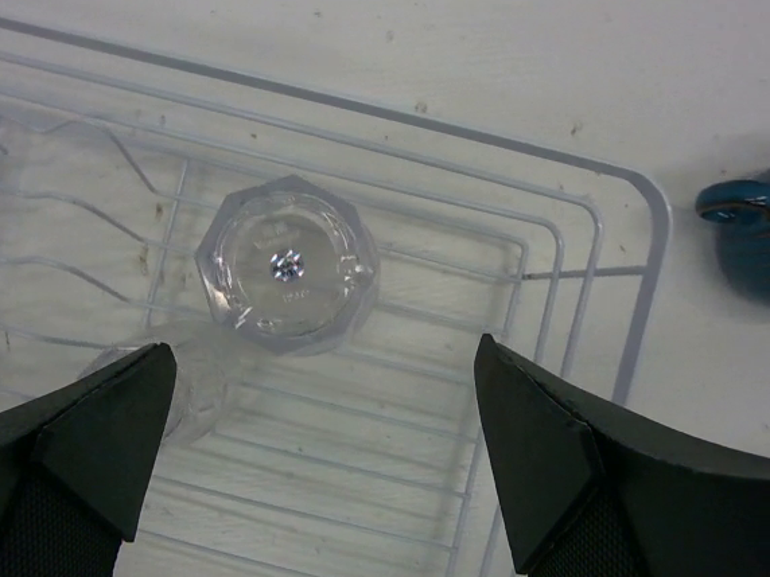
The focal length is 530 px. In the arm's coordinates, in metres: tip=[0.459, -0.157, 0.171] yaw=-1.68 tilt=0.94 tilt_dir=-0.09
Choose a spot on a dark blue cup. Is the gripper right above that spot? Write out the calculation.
Dark blue cup: at (735, 205)
Spot straight below the gripper: (335, 365)
Gap right in the picture ≈ 0.191 m
Gap up in the picture ≈ 0.077 m
Picture right, in the arm's axes = (cos(yaw), sin(yaw)) = (cos(-1.68), sin(-1.68)) = (-0.109, -0.994)
Picture up, in the arm's axes = (-sin(yaw), cos(yaw)) = (0.994, -0.109)
Move = gap right * picture right + gap up * picture up = 0.191 * (-0.109, -0.994) + 0.077 * (0.994, -0.109) = (0.056, -0.198) m
Target = tip + move = (0.459, -0.157) + (0.056, -0.198) = (0.515, -0.355) m
Length of the move = sqrt(0.056^2 + (-0.198)^2) = 0.206 m
Lined up (within 0.02 m)? 0.206 >= 0.02, so no
